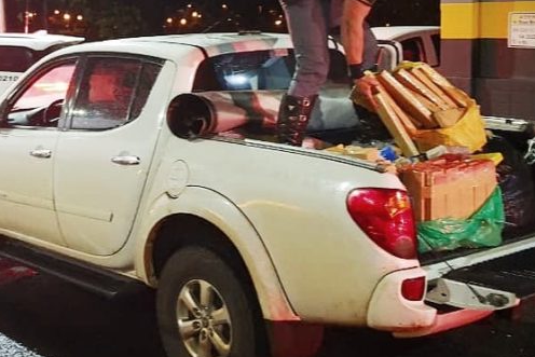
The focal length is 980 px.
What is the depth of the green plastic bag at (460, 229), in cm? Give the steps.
Opposite edges: (418, 251), (504, 210)
Physical size ≈ 42.3 cm
Size in pixels = √((504 - 418)² + (251 - 210)²) = 95 px
Depth = focal length × physical size / size in pixels = 980 × 42.3 / 95 = 436.4 cm
